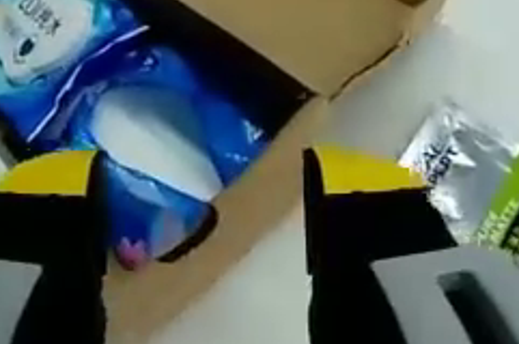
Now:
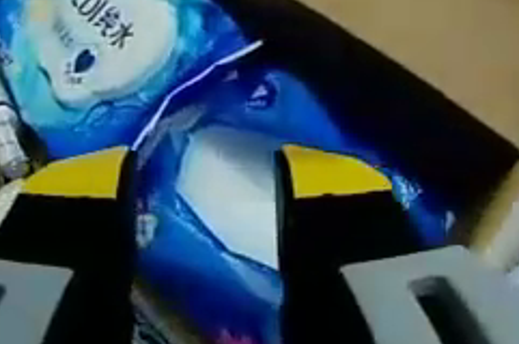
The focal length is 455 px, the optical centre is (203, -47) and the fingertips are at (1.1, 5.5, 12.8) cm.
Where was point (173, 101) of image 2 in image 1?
[85, 69]
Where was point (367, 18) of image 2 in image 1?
[229, 10]
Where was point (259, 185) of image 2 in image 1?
[141, 122]
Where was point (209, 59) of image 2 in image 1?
[111, 38]
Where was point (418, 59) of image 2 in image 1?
[260, 37]
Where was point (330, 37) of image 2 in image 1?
[196, 22]
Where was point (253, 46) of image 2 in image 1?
[142, 28]
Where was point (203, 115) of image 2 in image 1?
[110, 80]
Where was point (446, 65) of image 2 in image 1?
[282, 40]
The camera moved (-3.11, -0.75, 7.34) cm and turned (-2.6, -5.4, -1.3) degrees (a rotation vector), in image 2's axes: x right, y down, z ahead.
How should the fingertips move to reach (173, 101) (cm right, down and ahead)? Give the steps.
In image 1: (85, 69)
Lens distortion: small
Corrected for the turn = (85, 69) rotated by (2.6, 5.4, 1.3) degrees = (128, 43)
Parallax in y = 43 - 101 = -58 px
Pixels from centre = 43 - (-47) = 90 px
Depth = (focal length × move down - pixels from centre × move ahead) / parallax = (455 × (-0.75) - 90 × 7.34) / (-58) = (-341.25 - 660.6) / (-58) = -1001.85 / (-58) = 17.3 cm
Right of the camera ≈ -1.2 cm
Down from the camera ≈ 5.8 cm
From the fingertips = (right, down, depth) - fingertips = (-1.2, 5.8, 17.3) - (1.1, 5.5, 12.8) = (-2.3, 0.3, 4.5) cm
Between the fingers? no
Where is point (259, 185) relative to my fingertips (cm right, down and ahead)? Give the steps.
In image 1: (141, 122)
Lens distortion: too large to triangulate
Depth by eye ≈ 15.0 cm
Right of the camera ≈ 2.1 cm
Down from the camera ≈ 8.5 cm
From the fingertips = (right, down, depth) - fingertips = (2.1, 8.5, 15.0) - (1.1, 5.5, 12.8) = (1.0, 3.0, 2.2) cm
Between the fingers? no
